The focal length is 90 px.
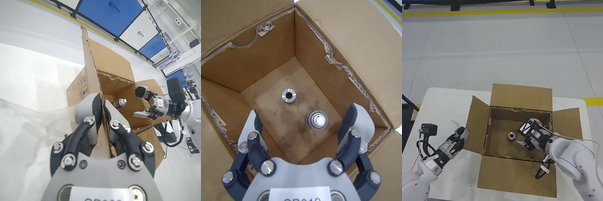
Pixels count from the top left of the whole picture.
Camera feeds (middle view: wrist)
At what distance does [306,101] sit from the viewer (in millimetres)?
300

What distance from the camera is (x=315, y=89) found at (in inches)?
12.11

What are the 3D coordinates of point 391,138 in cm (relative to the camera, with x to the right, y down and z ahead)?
(15.3, 6.5, 14.0)

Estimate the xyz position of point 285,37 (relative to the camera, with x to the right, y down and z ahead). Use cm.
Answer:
(-3.9, -15.2, 21.9)

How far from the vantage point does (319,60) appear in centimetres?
21.1

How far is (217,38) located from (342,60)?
0.698ft

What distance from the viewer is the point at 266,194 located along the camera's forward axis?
47 mm

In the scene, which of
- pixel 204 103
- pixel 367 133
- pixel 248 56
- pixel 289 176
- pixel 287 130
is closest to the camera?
pixel 289 176

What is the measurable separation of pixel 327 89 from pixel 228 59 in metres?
0.239

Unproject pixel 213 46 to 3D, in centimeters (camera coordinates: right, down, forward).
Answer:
(-14.5, -8.8, 14.5)

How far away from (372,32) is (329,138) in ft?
0.930

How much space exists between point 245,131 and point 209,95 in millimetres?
144

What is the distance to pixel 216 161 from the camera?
130mm

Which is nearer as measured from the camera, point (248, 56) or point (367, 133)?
point (367, 133)

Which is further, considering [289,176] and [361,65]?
[361,65]

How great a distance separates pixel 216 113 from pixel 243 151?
0.419ft

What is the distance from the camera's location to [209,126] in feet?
0.451

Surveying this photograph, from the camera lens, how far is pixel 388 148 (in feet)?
0.439

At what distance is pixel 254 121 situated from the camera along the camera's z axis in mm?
97

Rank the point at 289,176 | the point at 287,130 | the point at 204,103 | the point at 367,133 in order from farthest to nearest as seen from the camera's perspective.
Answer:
the point at 287,130 > the point at 204,103 > the point at 367,133 > the point at 289,176

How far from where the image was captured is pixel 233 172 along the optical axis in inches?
2.59

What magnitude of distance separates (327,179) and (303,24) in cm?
23.8

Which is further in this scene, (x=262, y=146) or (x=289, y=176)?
(x=262, y=146)
